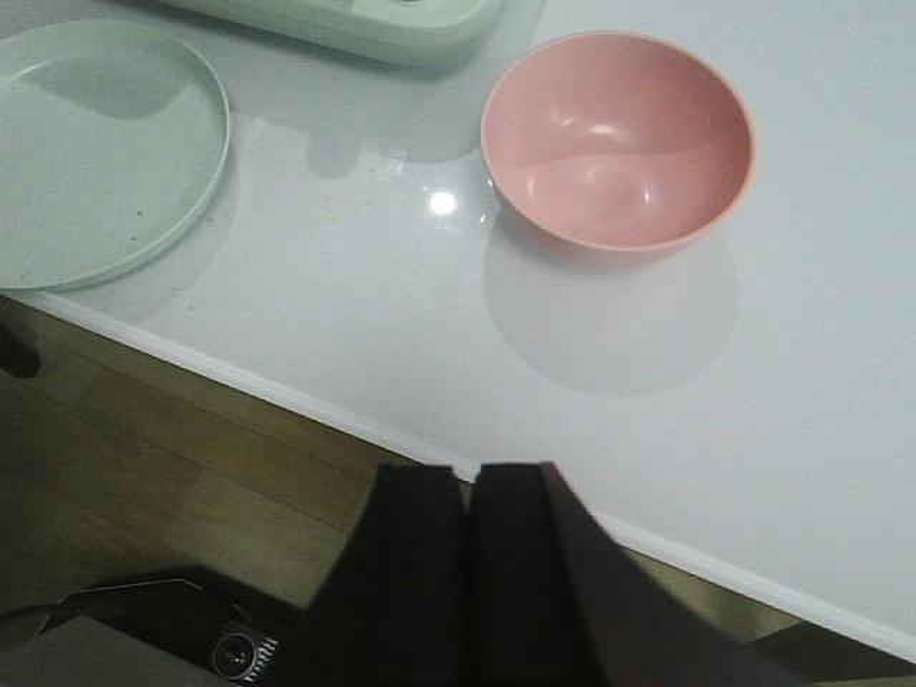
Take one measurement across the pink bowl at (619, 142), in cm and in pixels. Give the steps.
Physical size ≈ 13.6 cm
Edge pixels: (481, 141), (752, 141)
Apparent size = 752 − 481 = 271 px
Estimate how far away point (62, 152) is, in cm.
41.0
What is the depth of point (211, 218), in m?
0.397
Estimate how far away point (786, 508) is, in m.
0.330
